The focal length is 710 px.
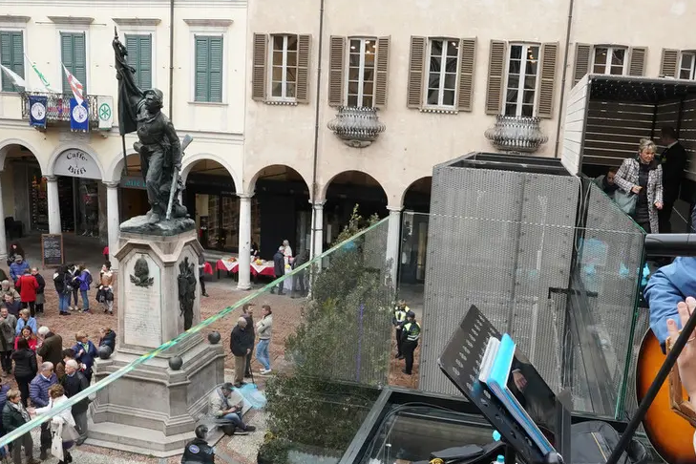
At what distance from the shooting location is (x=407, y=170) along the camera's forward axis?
55.7 feet

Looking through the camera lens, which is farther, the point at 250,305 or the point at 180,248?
the point at 180,248

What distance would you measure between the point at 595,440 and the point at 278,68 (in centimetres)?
1552

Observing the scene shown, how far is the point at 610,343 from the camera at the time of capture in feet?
17.3

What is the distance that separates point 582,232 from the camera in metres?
7.16

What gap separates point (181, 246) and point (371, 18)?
341 inches

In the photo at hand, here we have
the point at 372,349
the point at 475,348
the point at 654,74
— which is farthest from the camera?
the point at 654,74

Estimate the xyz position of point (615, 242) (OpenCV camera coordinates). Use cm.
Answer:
(204, 8, 523)

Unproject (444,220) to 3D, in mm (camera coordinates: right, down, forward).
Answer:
(1066, -126, 7659)

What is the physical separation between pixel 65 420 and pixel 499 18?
15343mm

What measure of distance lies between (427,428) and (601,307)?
6.33ft

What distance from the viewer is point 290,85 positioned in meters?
17.7

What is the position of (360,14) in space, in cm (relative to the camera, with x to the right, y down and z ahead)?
(34, -506, 1675)

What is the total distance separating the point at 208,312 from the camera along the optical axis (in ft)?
46.5

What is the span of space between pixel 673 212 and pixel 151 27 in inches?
546

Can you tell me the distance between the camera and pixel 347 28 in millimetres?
16923

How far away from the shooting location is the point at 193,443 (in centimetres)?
267

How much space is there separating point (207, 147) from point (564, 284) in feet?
42.2

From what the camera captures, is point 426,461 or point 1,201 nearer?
point 426,461

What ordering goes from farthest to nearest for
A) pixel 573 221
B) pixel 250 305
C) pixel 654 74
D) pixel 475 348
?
pixel 654 74 → pixel 573 221 → pixel 250 305 → pixel 475 348

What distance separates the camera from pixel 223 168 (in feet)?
69.5

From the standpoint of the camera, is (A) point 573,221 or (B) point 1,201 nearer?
(A) point 573,221

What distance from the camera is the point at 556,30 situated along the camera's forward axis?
15468 mm
